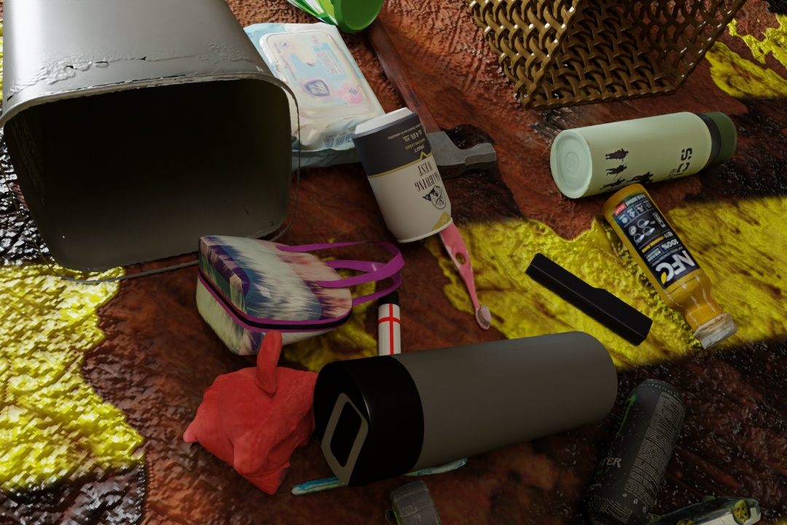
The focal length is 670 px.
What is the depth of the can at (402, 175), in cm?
62.8
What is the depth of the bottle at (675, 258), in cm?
70.5
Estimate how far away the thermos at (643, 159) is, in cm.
77.9
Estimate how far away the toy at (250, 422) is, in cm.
47.5
